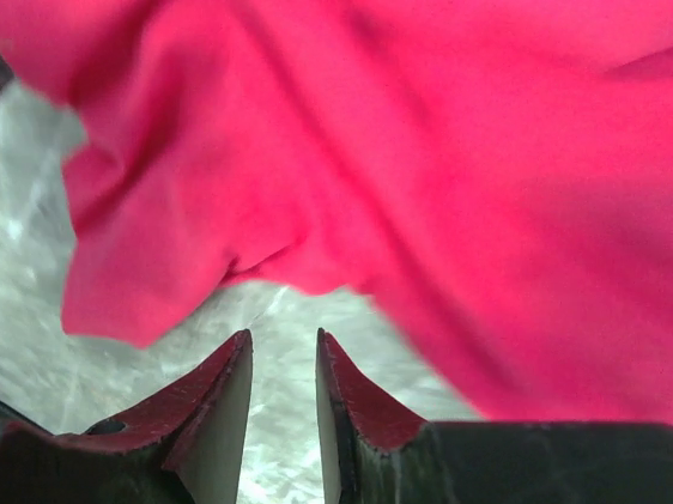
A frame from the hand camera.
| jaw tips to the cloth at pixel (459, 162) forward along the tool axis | 2.3 in |
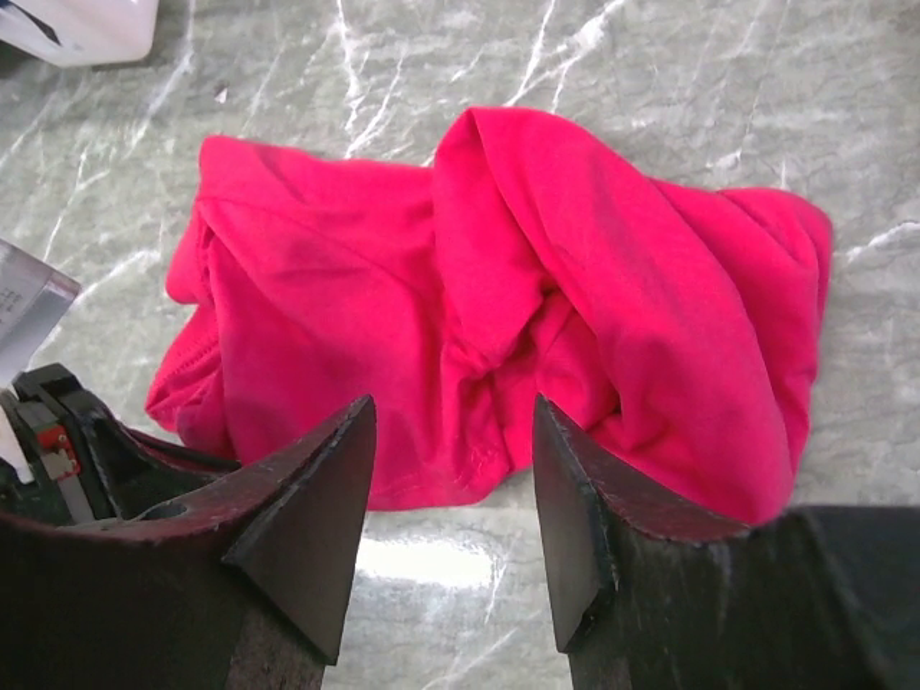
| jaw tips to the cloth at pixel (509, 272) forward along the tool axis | 4.2 in |
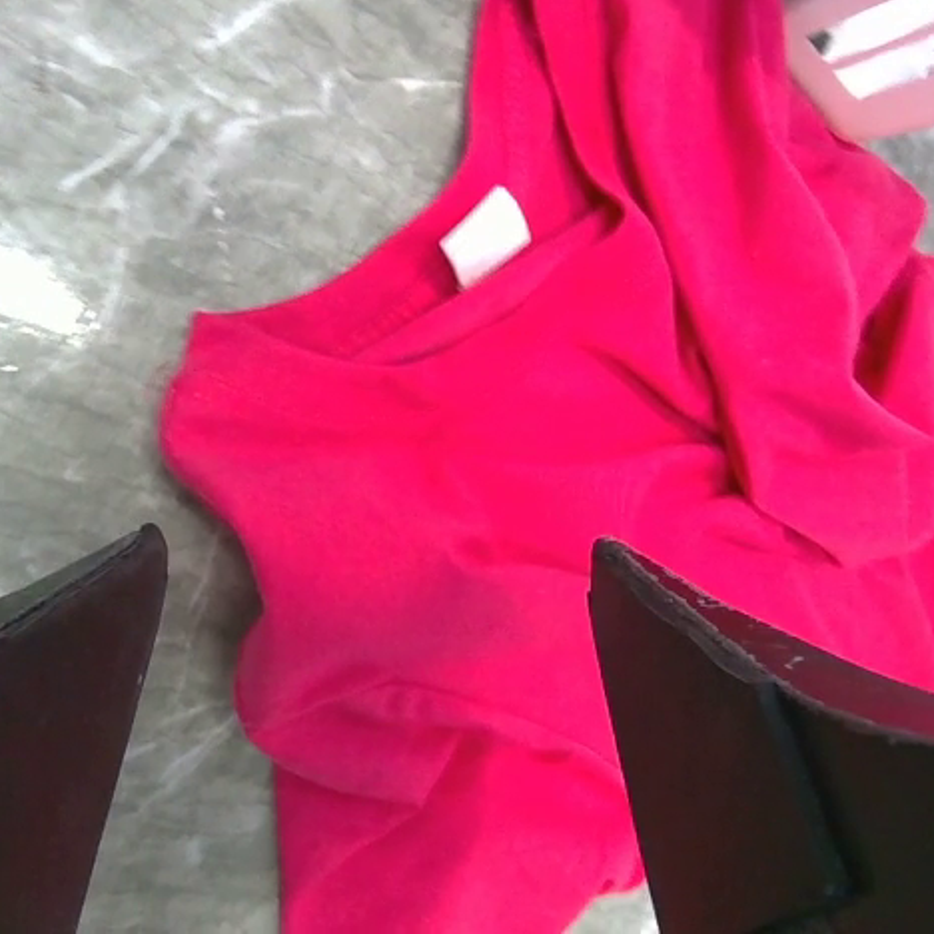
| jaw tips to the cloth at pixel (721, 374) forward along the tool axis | 4.7 in |
